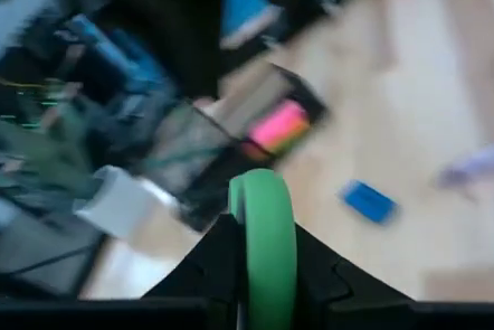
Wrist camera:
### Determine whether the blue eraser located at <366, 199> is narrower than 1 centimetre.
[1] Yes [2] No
2

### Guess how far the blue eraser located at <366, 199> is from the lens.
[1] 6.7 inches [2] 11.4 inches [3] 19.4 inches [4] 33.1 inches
2

